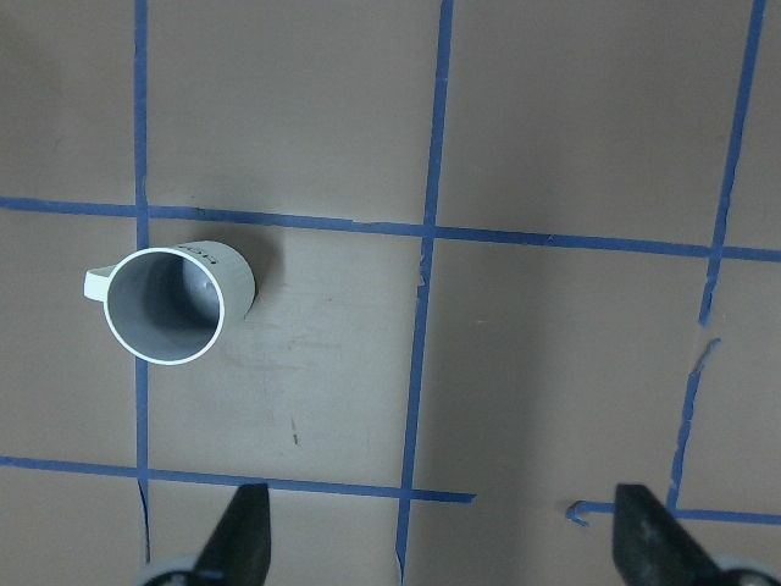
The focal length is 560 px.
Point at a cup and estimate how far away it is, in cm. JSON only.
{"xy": [169, 298], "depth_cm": 47.0}
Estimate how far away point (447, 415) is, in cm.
49.9
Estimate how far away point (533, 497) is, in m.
0.51
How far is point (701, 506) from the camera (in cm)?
51.1
